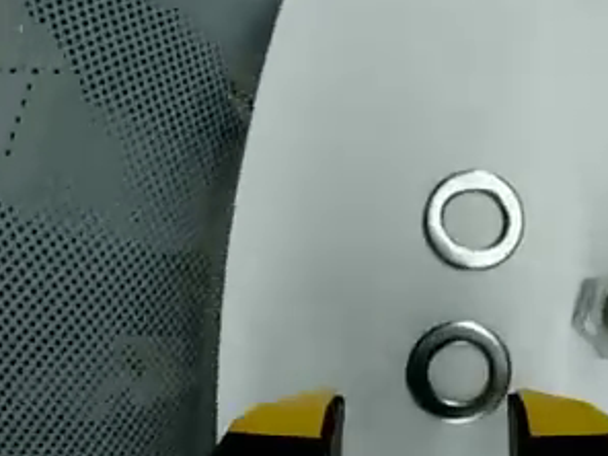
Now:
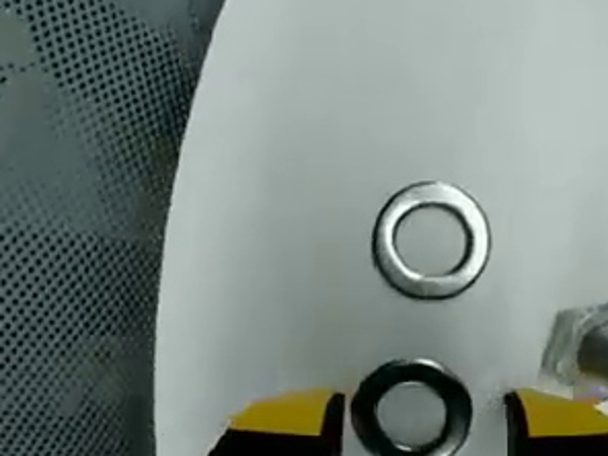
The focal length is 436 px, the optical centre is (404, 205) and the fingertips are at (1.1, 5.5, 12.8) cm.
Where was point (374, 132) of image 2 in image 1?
[420, 128]
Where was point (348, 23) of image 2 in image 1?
[392, 34]
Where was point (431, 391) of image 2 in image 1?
[476, 350]
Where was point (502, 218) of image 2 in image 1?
[534, 200]
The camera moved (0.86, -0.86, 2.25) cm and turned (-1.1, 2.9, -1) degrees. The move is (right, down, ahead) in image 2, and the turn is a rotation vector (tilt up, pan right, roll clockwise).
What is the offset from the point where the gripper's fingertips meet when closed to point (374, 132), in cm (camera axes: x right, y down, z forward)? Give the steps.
Same point in image 1: (420, 128)
Lens distortion: small
With the camera's turn undone = (420, 128) rotated by (1.1, -2.9, 1) degrees = (399, 119)
Disparity in x = 399 - 374 = 25 px
Pixels from centre = 399 - 404 = -5 px
Depth = (focal length · move right - pixels from centre · move ahead) / disparity = (436 · 0.86 - (-5) · 2.25) / 25 = (374.96 - (-11.25)) / 25 = 386.21 / 25 = 15.4 cm
Right of the camera = (x - centre x) · depth / focal length = (374 - 404) · 15.4 / 436 = -1.1 cm
Down from the camera = (y - centre y) · depth / focal length = (132 - 205) · 15.4 / 436 = -2.6 cm
Offset = (right, down, depth) - fingertips = (-1.1, -2.6, 15.4) - (1.1, 5.5, 12.8) = (-2.2, -8.1, 2.6) cm
Would the fingertips close on that exact spot? no
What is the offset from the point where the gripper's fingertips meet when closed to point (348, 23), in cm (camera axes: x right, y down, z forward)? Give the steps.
Same point in image 1: (392, 34)
Lens distortion: too large to triangulate
Depth by eye ≈ 15.4 cm
Right of the camera ≈ -2.2 cm
Down from the camera ≈ -6.9 cm
Offset = (right, down, depth) - fingertips = (-2.2, -6.9, 15.4) - (1.1, 5.5, 12.8) = (-3.3, -12.4, 2.6) cm
Would the fingertips close on that exact spot? no
